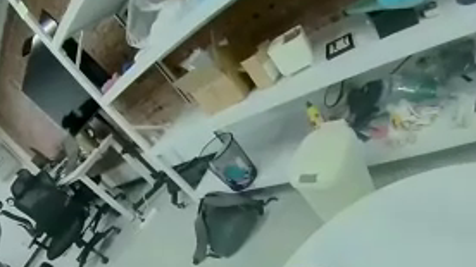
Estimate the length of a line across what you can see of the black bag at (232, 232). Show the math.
Actual span ≈ 31.9 cm
Opposite edges: (231, 254), (234, 195)
Span in the image = √((234 - 231)² + (254 - 195)²) = 59 px
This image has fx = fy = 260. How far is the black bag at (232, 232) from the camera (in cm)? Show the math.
Distance = focal length · actual span / span in the image = 260 · 31.9 / 59 = 140.6 cm
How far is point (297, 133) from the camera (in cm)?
145.5
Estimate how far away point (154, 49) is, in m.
1.014
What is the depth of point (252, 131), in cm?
181.2
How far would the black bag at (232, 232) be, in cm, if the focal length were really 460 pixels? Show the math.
Distance = focal length · actual span / span in the image = 460 · 31.9 / 59 = 248.7 cm
